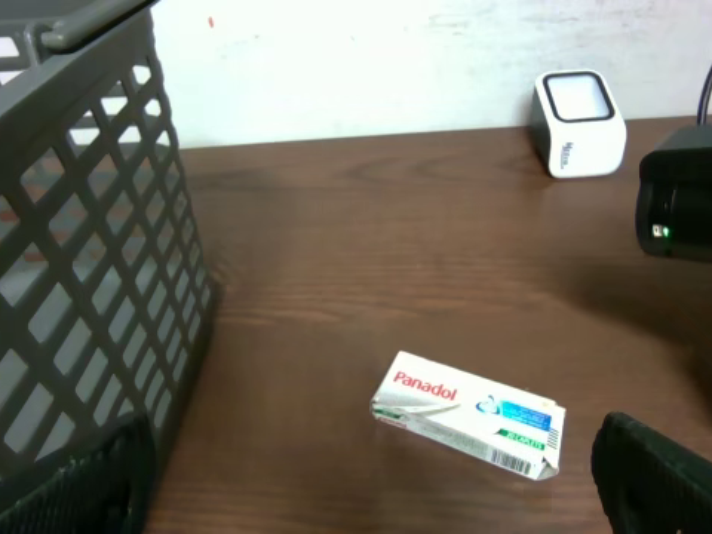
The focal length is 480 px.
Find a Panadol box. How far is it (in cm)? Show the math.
Pixel: (499, 423)
Edge pixels: (382, 380), (559, 446)
Size in the image = √((559 − 382)² + (446 − 380)²) = 189 px
Actual size ≈ 12.7 cm
Distance from the camera = focal length × actual size / size in the image = 480 × 12.7 / 189 = 32.3 cm
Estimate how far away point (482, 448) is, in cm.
32.1
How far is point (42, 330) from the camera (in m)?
0.207
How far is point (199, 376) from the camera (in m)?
0.398
